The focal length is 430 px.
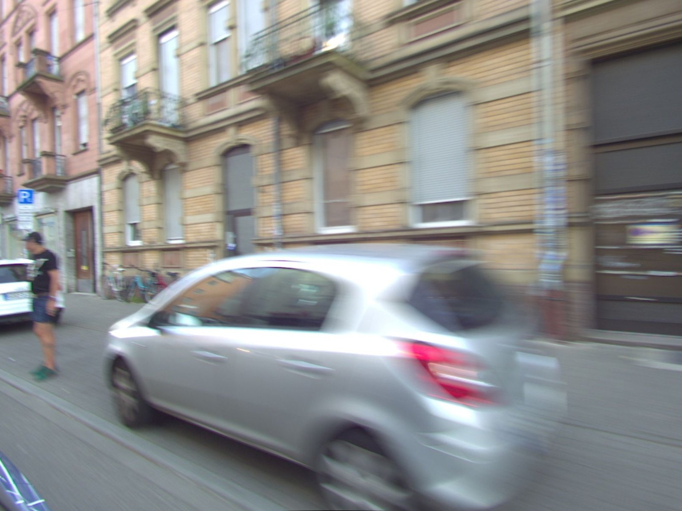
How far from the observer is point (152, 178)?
1203 cm

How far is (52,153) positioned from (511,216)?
17618mm

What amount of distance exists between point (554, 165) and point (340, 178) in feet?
12.8

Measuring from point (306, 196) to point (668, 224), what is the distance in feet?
19.3

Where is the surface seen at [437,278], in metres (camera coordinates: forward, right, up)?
(2.18, 0.50, -0.11)

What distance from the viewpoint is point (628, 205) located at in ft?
18.3

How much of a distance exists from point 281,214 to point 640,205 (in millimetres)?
6234

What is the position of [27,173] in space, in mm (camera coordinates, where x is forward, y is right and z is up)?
(16184, -11983, 3043)

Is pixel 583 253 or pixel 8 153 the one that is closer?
pixel 583 253

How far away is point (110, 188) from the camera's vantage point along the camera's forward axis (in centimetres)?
1361

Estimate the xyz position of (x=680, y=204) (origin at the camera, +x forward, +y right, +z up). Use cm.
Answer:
(528, 418, 62)

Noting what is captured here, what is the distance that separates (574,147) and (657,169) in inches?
39.2

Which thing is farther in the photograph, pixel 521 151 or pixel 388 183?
pixel 388 183

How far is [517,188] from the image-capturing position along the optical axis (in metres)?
6.19

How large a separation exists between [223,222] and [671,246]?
28.5 ft

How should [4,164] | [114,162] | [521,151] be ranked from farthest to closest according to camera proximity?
[4,164] → [114,162] → [521,151]

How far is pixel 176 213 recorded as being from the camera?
11735 mm

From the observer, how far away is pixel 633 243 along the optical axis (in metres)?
5.59

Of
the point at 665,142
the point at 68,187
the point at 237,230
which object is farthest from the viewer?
the point at 68,187

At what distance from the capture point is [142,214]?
12498 mm

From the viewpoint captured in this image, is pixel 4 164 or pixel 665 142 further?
pixel 4 164

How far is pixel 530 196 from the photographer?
614 centimetres

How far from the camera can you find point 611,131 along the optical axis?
5.70 metres
